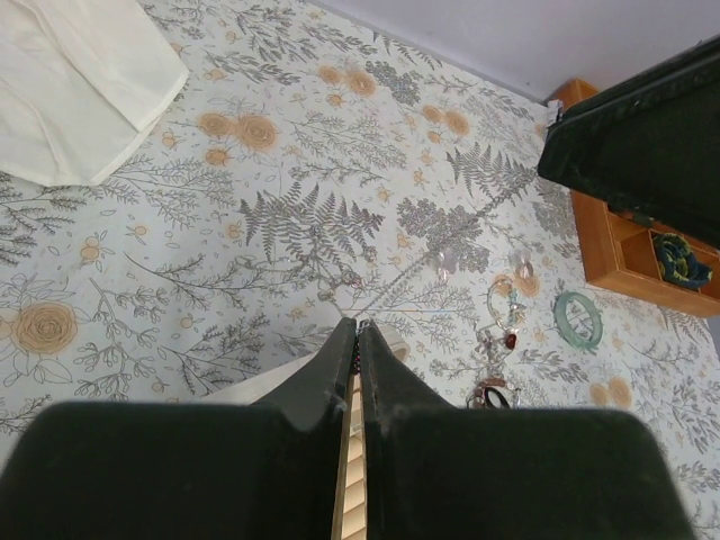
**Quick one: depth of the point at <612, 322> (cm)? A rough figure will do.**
That's 59 centimeters.

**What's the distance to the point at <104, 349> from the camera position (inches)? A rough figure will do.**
Approximately 13 inches.

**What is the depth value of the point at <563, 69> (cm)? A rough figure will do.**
Around 70 centimeters.

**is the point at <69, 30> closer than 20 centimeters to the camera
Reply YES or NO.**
NO

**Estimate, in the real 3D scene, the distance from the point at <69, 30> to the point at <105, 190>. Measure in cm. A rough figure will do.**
Best guess: 15 centimeters.

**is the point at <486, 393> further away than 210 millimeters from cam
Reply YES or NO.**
YES

